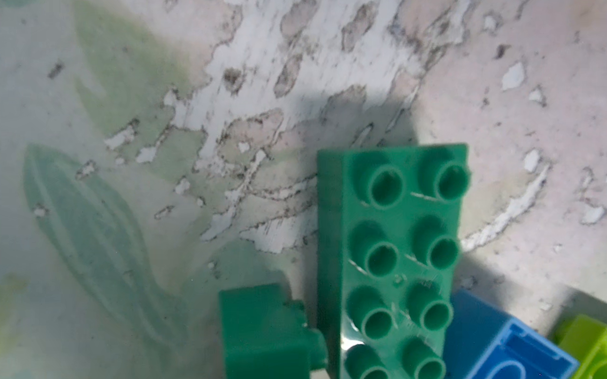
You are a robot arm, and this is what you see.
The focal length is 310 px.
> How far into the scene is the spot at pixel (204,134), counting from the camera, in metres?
Somewhere near 0.083 metres.
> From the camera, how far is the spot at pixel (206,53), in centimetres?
Roughly 8.2 centimetres from the viewpoint.
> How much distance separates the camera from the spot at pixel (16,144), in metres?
Depth: 0.070 metres.
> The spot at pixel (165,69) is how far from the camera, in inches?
The camera is 3.1 inches from the spot at pixel (165,69).
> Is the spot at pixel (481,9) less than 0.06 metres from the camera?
no
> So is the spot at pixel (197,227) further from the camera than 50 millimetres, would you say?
yes
